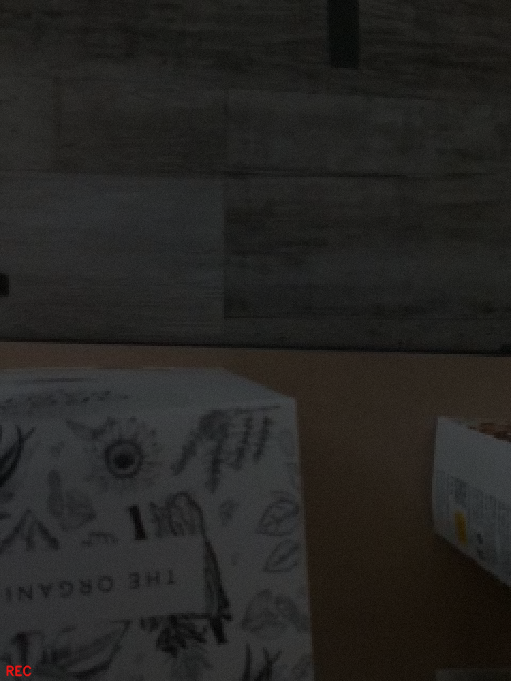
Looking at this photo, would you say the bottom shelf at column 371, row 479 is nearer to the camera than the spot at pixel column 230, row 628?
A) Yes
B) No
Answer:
B)
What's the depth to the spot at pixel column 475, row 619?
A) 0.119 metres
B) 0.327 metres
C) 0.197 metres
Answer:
B)
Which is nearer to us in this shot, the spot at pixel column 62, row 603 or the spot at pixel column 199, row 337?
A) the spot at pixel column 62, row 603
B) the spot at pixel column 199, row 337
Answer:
A)
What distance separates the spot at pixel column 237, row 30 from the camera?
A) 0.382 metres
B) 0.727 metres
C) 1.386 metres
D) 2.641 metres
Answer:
A)
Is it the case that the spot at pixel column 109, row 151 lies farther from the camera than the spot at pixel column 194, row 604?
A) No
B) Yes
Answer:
B)
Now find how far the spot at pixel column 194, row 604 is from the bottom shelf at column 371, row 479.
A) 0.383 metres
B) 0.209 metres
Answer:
B)
